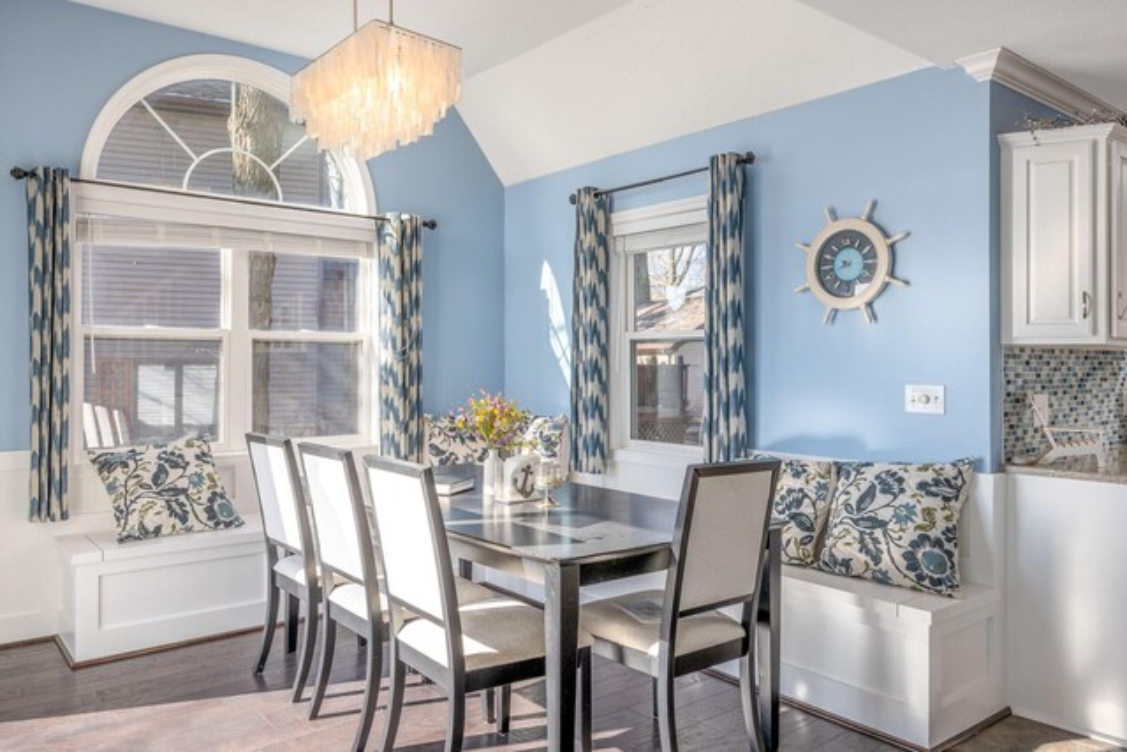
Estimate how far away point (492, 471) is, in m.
3.229
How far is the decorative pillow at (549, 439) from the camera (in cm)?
499.2
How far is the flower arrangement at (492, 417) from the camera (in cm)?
315.8
